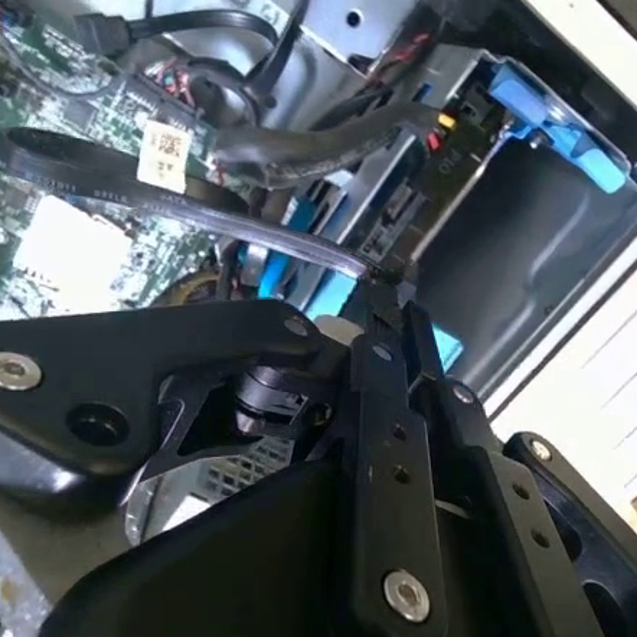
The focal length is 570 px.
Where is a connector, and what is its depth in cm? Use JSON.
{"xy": [103, 35], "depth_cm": 22.7}
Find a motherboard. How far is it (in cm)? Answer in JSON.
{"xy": [29, 252], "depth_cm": 28.7}
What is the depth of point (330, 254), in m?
0.152
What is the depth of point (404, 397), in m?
0.107
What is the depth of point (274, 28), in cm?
24.0
